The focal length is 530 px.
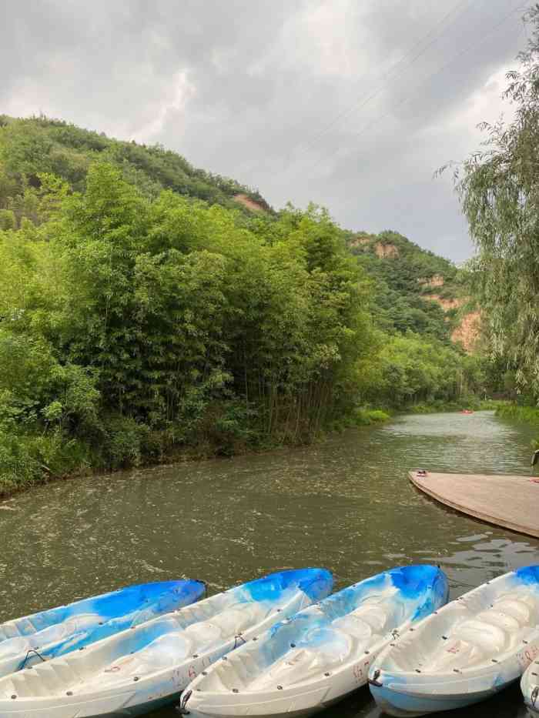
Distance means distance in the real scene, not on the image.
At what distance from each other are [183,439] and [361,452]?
6.44m

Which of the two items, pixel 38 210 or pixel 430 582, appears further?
pixel 38 210

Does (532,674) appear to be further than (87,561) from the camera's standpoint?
No

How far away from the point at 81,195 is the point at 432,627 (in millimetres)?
14851

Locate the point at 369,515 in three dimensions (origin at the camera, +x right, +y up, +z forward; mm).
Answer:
(1831, -2884, 9742)

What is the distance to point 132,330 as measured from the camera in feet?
48.9

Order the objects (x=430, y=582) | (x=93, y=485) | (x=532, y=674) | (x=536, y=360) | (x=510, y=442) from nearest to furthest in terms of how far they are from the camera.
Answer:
(x=532, y=674), (x=430, y=582), (x=536, y=360), (x=93, y=485), (x=510, y=442)

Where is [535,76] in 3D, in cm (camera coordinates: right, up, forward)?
(365, 388, 728)

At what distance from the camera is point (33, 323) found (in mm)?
14461

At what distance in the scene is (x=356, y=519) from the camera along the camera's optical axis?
9578mm

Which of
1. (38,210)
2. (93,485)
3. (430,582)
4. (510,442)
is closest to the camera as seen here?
(430,582)

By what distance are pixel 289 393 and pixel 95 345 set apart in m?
8.03

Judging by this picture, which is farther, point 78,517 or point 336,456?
point 336,456

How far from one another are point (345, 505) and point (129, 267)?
9.19 m

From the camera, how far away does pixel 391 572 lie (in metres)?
5.65

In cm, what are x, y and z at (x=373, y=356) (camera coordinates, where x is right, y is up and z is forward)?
(558, 12, 2836)

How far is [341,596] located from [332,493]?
6666mm

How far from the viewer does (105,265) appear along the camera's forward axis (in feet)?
46.7

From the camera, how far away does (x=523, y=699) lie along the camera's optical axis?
12.9 feet

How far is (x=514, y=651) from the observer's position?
3971 mm

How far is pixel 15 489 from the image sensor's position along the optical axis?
11703mm

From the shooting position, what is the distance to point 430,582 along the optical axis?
5.38 m

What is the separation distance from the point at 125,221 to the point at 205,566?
1122 cm
